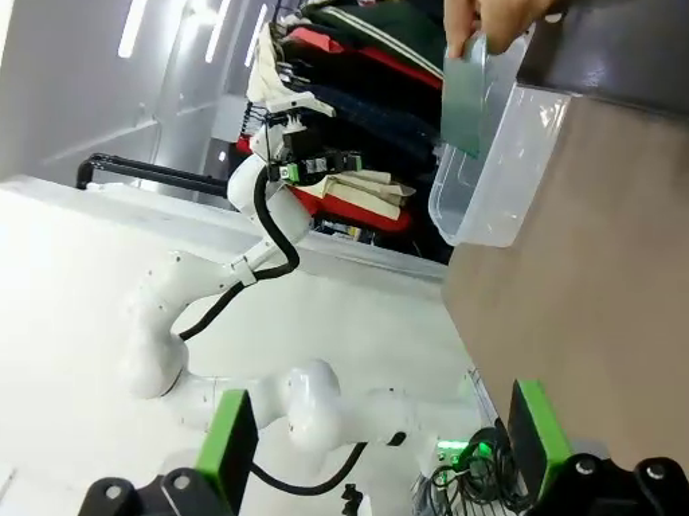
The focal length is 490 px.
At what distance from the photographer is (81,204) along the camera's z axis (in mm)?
1894

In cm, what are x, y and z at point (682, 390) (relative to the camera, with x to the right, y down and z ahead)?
(28.9, 11.5, 33.3)

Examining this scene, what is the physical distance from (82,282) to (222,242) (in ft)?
2.216

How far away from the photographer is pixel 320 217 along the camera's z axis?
2.256 metres

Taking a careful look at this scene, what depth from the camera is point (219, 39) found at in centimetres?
547.3

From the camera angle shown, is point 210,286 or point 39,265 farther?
point 39,265

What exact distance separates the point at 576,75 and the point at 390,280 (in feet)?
5.461

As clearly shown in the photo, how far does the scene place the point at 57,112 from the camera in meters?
2.225

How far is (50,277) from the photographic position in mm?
1919

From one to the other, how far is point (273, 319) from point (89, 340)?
911mm

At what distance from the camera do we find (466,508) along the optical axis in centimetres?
83.9

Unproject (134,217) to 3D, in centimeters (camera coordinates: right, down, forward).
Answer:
(-90.1, -17.4, 194.4)

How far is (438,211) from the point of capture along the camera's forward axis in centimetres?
84.1

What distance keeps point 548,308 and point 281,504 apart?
2313 mm

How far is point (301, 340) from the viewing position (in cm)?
205.6

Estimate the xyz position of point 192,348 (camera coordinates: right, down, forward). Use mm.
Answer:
(-679, 401, 2064)

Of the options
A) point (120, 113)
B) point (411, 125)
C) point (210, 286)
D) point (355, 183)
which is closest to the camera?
point (210, 286)

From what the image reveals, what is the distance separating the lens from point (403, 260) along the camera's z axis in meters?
2.351

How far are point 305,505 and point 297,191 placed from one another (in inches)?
66.06

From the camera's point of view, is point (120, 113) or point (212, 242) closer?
point (212, 242)

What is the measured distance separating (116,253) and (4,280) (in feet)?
2.230

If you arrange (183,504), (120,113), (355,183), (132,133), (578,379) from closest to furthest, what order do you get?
(183,504), (578,379), (355,183), (120,113), (132,133)

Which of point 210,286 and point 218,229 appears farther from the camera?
point 218,229
